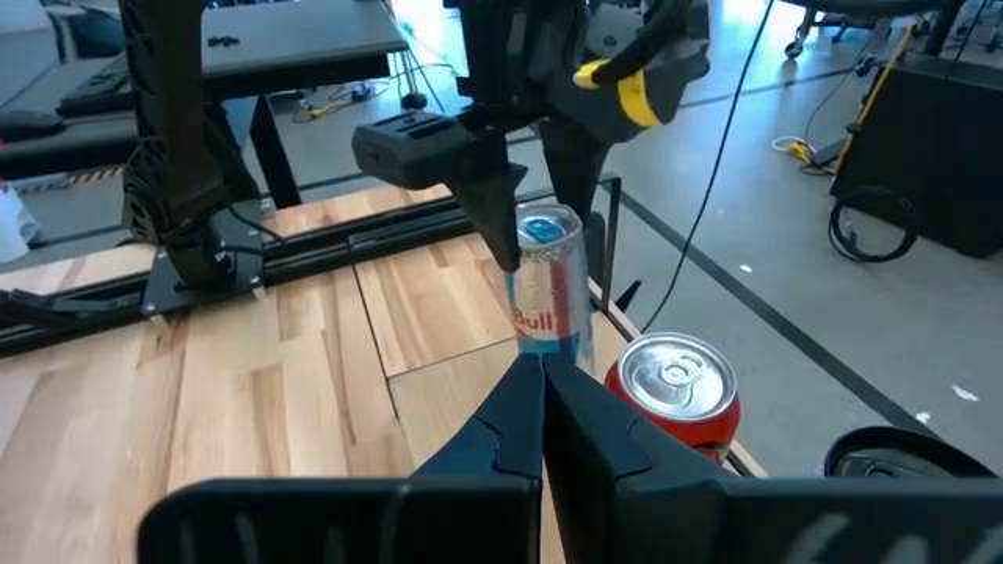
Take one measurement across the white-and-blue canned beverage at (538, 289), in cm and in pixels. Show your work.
Real size ~ 4.9 cm
Edges: (508, 292), (588, 286)
Size in the image = sqrt((588 - 508)**2 + (292 - 286)**2) = 80 px
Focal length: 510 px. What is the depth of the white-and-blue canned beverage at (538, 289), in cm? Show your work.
Depth = focal length * real size / size in the image = 510 * 4.9 / 80 = 31.2 cm
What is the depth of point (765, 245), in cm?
202.6
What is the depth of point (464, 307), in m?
0.55
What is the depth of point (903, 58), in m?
1.86
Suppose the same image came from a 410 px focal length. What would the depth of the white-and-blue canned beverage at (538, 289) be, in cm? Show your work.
Depth = focal length * real size / size in the image = 410 * 4.9 / 80 = 25.1 cm
